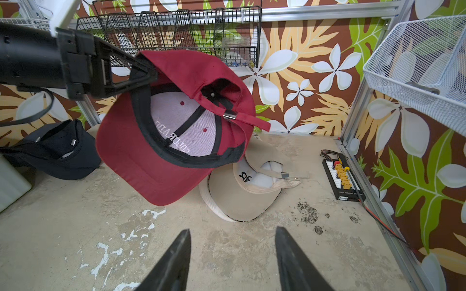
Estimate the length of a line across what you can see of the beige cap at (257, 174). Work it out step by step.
Real size ≈ 23.1 cm
Opposite edges: (217, 207), (282, 154)
Size in pixels = √((282 - 217)² + (207 - 154)²) = 84 px
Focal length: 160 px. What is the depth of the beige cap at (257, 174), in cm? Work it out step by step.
Distance from the camera = focal length × real size / size in pixels = 160 × 23.1 / 84 = 44.0 cm
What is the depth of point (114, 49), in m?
0.198
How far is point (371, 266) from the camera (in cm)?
32.2
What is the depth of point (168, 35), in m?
0.580
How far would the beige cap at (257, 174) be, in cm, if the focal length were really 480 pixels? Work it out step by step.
Distance from the camera = focal length × real size / size in pixels = 480 × 23.1 / 84 = 132.0 cm
